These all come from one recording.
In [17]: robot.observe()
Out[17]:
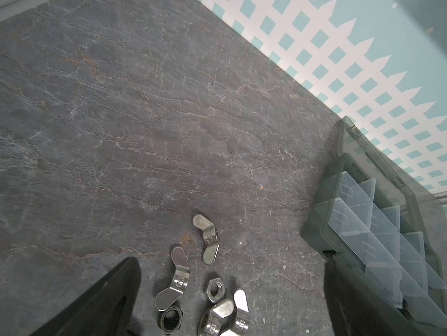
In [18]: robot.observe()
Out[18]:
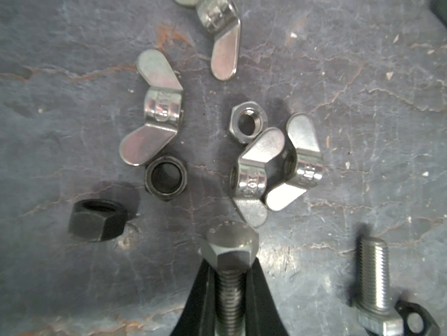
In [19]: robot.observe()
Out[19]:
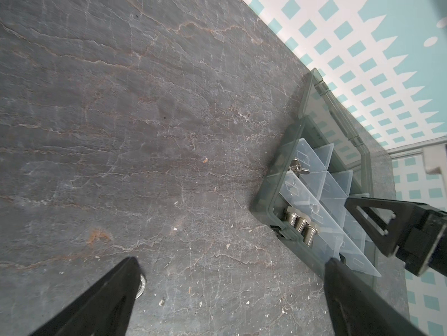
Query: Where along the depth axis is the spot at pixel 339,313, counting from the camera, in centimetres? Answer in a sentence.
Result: The depth of the spot at pixel 339,313 is 7.9cm.
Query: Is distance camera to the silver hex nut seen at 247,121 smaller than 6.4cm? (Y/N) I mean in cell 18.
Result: N
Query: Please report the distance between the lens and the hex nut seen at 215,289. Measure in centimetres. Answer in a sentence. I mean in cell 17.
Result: The range from the camera to the hex nut seen at 215,289 is 22.1cm.
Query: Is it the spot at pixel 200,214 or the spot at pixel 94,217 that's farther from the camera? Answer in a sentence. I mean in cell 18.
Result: Of the spot at pixel 200,214 and the spot at pixel 94,217, the camera is farther from the spot at pixel 200,214.
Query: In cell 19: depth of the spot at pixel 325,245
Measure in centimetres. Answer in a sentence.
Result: Along the camera's viewing axis, the spot at pixel 325,245 is 31.5cm out.
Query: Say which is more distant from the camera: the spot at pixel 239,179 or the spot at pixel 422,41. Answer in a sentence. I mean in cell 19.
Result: Of the pair the spot at pixel 239,179 and the spot at pixel 422,41, the one farther out is the spot at pixel 422,41.
